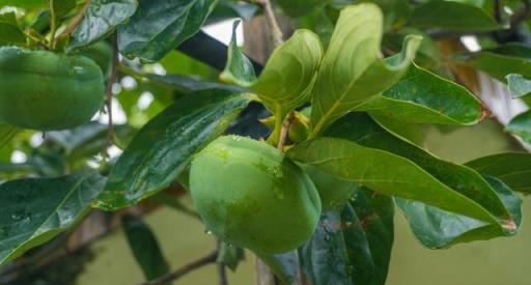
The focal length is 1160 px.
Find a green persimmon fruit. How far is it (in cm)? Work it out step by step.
Position in the image: (253, 195)
Opposite edges: (194, 158), (311, 233)
Size in the image = √((311 - 194)² + (233 - 158)²) = 139 px
Actual size ≈ 6.2 cm
Depth = focal length × actual size / size in the image = 1160 × 6.2 / 139 = 51.7 cm
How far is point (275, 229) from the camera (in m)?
0.512
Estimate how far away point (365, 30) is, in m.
0.461
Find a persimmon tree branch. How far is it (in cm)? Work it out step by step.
Position in the image: (110, 93)
Opposite edges: (107, 157), (115, 33)
Size in the image = √((115 - 107)² + (157 - 33)²) = 124 px
Actual size ≈ 8.0 cm
Depth = focal length × actual size / size in the image = 1160 × 8.0 / 124 = 74.8 cm
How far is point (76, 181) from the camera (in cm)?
73.7
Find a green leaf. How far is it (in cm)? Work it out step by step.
Position in the image: (400, 169)
Opposite edges: (301, 144), (508, 212)
Size in the image = √((508 - 301)² + (212 - 144)²) = 218 px
Actual size ≈ 9.8 cm
Depth = focal length × actual size / size in the image = 1160 × 9.8 / 218 = 52.1 cm
